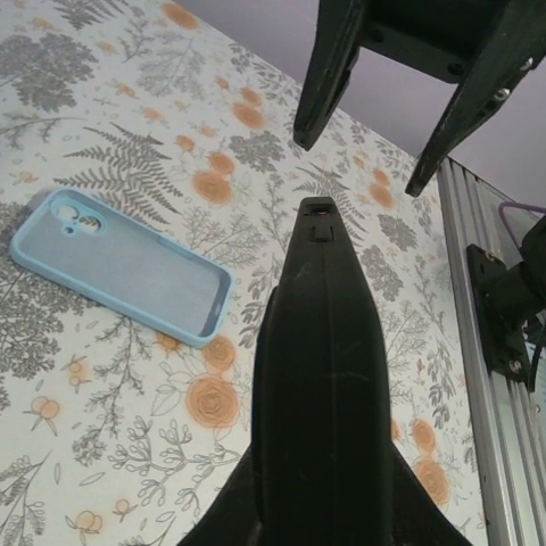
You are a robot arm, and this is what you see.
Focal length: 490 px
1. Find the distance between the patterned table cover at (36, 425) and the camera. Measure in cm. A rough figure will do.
28
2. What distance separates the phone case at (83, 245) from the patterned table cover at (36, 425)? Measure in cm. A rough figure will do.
13
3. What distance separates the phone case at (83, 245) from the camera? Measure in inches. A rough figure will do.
14
